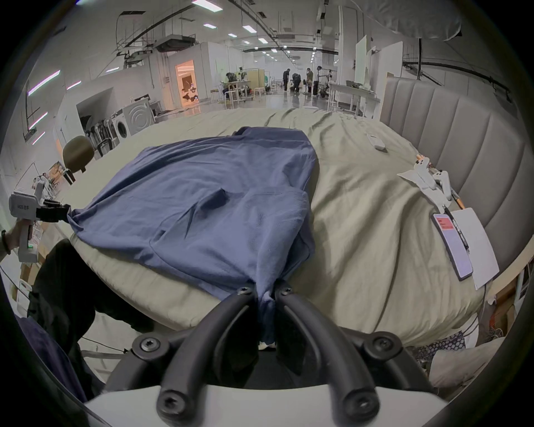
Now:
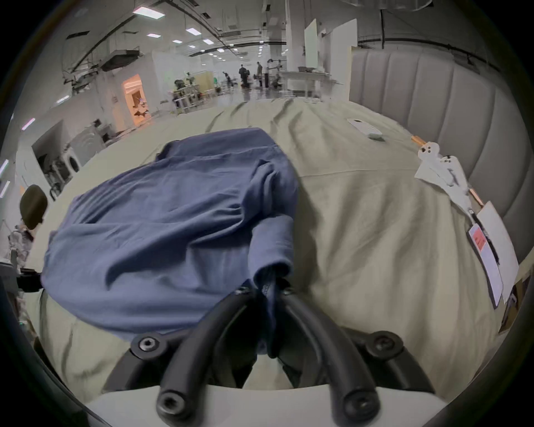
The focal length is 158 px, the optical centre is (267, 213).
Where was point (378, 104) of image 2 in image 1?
[400, 126]
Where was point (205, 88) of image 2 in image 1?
[255, 85]
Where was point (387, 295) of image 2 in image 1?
[348, 206]
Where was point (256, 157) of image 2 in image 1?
[296, 145]
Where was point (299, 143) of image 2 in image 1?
[323, 143]
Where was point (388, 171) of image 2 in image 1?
[375, 166]
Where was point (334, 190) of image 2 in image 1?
[334, 166]
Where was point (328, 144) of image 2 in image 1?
[341, 147]
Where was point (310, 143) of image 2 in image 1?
[330, 144]
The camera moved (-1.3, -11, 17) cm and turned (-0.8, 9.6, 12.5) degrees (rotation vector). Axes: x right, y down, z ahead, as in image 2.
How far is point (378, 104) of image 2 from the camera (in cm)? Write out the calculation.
Same point in image 1: (400, 126)
Lens distortion: too large to triangulate
Depth ≈ 49.1 cm
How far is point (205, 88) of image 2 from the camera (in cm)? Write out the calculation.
Same point in image 1: (255, 85)
Lens distortion: too large to triangulate
Depth ≈ 480.4 cm
